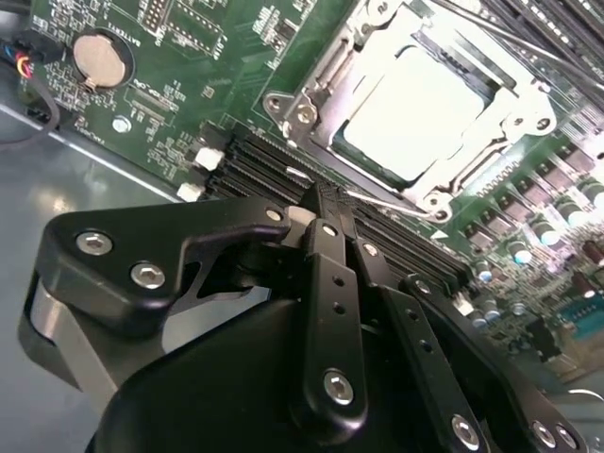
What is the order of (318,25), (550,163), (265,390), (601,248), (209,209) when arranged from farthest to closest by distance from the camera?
(601,248)
(550,163)
(318,25)
(209,209)
(265,390)

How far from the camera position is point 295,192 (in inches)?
6.93

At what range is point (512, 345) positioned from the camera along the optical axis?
0.23 meters

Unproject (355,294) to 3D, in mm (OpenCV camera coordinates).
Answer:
(13, 17, 91)

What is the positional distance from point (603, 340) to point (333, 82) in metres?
0.20

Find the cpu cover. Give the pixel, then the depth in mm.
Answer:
[499,142], 152 mm

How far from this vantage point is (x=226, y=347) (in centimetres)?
6.8

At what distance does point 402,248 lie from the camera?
0.19 m

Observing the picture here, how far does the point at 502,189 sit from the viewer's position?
16.9 centimetres

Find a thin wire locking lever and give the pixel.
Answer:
(392, 204)

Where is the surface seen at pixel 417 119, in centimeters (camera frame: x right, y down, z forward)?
(4.6, -4.1, 14.5)

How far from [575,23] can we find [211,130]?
0.443 feet

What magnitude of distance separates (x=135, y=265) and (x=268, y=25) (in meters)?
0.11

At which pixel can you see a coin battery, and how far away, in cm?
(99, 58), 14.4 cm

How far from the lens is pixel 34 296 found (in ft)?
0.23

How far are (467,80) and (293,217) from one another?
0.08m

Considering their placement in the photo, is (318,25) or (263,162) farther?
(263,162)

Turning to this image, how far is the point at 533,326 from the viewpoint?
0.22 metres

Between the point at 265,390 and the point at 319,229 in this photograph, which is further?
the point at 319,229

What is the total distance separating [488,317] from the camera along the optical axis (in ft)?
0.68
